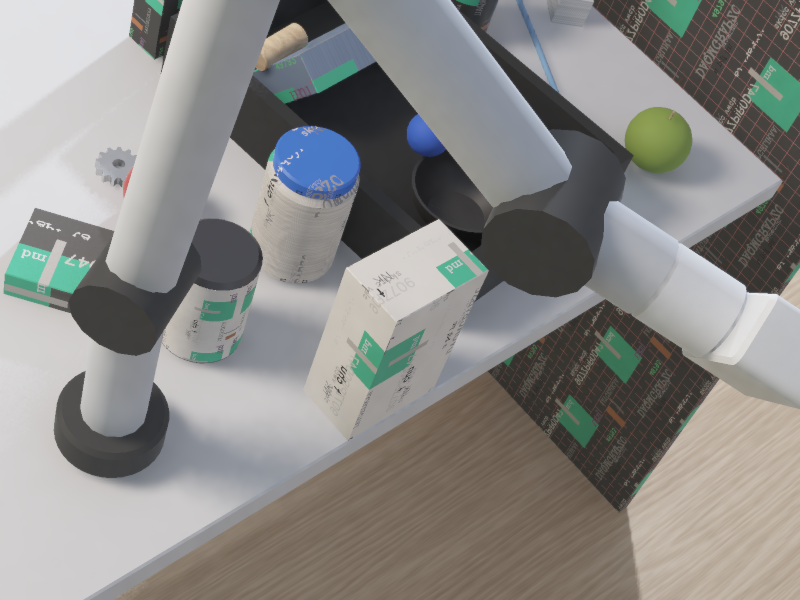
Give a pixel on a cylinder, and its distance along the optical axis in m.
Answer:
(282, 45), 1.437 m

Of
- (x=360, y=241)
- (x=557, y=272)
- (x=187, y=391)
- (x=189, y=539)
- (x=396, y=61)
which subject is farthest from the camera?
(x=360, y=241)

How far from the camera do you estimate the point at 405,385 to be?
1.258 m

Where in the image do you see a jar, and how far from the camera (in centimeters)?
(305, 203), 126.3 centimeters

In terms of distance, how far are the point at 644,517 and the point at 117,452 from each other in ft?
4.659

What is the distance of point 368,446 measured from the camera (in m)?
2.374

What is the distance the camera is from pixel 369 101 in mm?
1514

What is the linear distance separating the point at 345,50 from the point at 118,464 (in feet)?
1.572

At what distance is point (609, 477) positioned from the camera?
7.862 ft

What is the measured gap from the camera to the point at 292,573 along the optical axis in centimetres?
220.6

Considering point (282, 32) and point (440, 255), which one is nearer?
point (440, 255)

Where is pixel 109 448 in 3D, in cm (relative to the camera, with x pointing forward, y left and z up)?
(116.2, 22.4, -11.5)

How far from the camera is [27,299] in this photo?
1.267 m

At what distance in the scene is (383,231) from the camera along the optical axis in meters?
1.347

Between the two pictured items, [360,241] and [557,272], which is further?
[360,241]

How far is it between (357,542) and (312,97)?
953 mm

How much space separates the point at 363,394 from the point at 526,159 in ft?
1.373

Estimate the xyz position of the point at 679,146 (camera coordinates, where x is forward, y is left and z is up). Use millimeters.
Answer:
(1515, -281, 154)

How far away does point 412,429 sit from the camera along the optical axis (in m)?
2.415
